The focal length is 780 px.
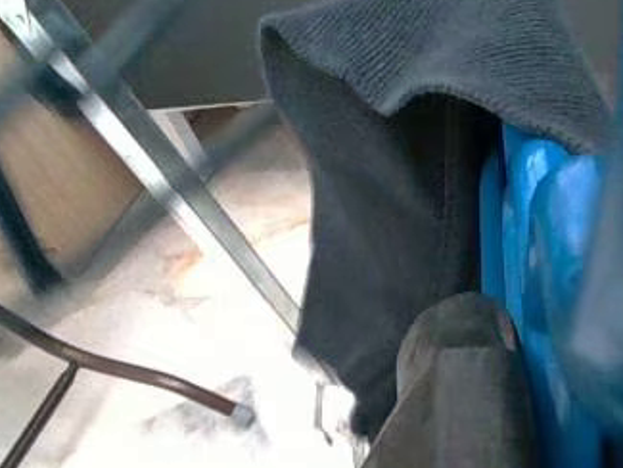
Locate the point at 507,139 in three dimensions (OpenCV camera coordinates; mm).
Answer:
(25, -12, 99)

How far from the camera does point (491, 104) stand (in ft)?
0.31

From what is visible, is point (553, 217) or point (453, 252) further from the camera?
point (453, 252)

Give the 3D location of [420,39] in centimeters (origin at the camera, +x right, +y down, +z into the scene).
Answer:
(1.6, -2.8, 11.3)

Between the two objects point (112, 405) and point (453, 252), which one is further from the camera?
point (112, 405)

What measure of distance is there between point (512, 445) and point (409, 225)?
0.07 metres

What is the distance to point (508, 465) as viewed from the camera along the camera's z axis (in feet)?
0.19

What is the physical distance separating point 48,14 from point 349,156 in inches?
11.48

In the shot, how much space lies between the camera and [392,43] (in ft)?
0.38

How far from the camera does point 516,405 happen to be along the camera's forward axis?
63mm

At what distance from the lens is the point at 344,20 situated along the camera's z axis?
12.2 cm

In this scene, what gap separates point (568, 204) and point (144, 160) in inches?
15.15

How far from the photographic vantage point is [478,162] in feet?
0.38

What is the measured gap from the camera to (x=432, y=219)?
0.12 meters

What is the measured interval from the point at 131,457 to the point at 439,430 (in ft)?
3.70

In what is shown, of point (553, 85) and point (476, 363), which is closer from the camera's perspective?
point (476, 363)

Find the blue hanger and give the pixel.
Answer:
(554, 328)

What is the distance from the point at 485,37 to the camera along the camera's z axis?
0.11 meters
